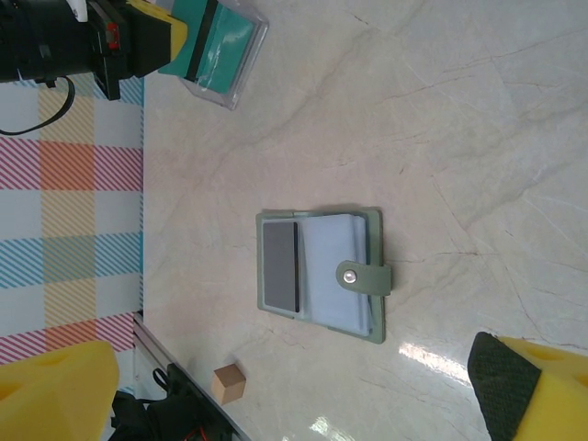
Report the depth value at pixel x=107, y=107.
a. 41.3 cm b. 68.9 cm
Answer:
b
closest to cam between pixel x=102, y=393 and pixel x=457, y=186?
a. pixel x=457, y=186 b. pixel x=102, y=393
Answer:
b
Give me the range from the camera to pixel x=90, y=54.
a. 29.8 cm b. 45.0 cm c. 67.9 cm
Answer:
a
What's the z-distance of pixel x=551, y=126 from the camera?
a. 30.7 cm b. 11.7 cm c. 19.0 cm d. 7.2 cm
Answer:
c
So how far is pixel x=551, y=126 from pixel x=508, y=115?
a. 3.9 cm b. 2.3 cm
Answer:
b
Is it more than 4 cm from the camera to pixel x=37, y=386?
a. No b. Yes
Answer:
b
